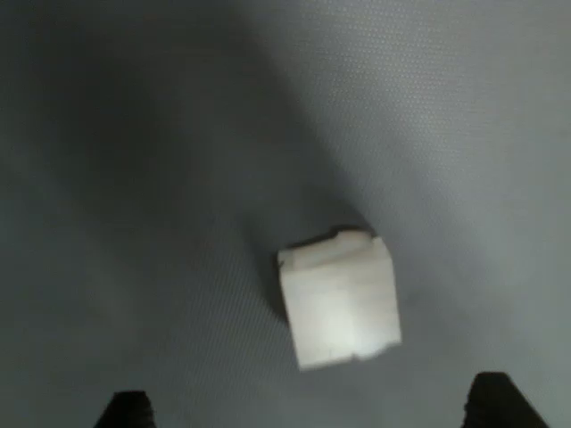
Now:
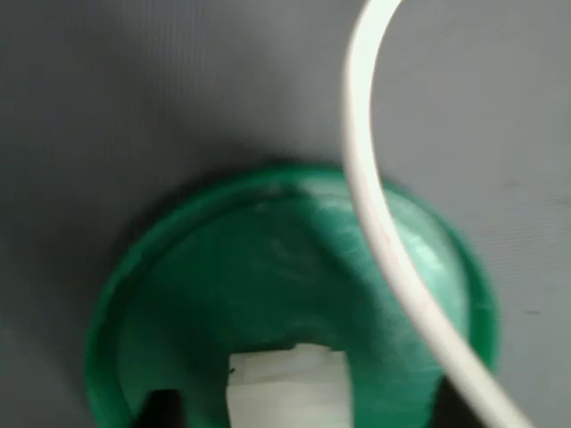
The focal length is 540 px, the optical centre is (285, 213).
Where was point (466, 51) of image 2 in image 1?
out of view
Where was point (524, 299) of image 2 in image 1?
out of view
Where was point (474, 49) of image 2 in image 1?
out of view
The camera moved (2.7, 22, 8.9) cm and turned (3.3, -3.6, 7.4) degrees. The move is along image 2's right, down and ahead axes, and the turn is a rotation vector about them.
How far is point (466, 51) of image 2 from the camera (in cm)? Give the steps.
Match in image 1: out of view, so can't triangulate
Depth ≈ 11.1 cm
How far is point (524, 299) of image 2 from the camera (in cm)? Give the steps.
Match in image 1: out of view, so can't triangulate
Depth ≈ 13.0 cm
